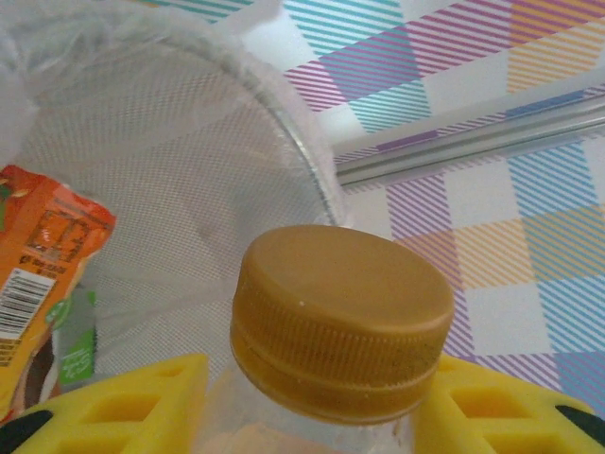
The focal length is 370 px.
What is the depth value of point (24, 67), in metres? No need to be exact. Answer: 0.08
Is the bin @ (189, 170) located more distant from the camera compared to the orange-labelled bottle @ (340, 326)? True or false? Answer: True.
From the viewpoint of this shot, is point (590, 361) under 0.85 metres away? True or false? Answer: True.
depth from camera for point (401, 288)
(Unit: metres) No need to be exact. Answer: 0.06
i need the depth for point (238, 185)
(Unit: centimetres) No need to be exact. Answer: 24
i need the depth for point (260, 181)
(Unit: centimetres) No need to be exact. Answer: 24
